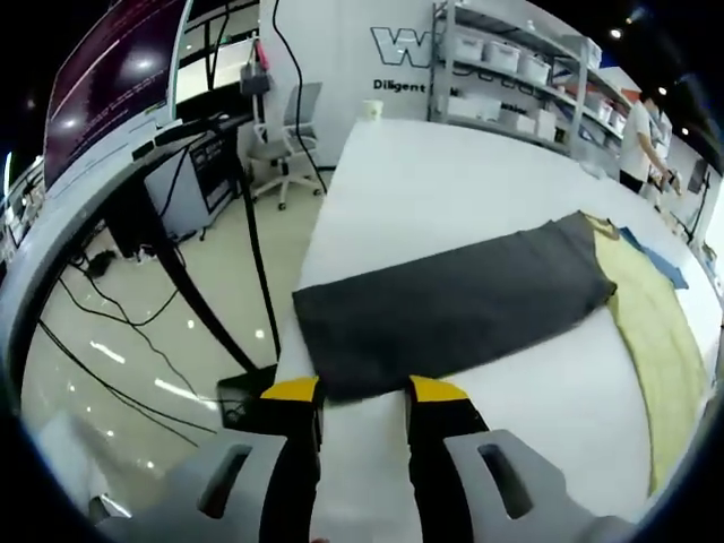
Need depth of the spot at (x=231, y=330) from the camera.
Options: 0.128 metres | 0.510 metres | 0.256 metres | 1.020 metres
1.020 metres

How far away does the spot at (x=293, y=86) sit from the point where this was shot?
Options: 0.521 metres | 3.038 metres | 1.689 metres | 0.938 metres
1.689 metres

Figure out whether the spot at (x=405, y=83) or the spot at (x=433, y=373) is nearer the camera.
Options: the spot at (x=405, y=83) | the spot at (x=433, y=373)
the spot at (x=433, y=373)

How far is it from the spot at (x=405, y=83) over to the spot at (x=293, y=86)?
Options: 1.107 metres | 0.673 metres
1.107 metres

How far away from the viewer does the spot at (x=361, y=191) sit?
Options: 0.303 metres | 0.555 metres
0.303 metres

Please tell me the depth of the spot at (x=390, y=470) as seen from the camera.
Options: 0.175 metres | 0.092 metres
0.092 metres

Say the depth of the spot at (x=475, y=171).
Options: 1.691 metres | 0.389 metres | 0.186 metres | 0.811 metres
0.389 metres

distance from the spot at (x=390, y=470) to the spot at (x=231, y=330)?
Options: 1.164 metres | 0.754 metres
1.164 metres

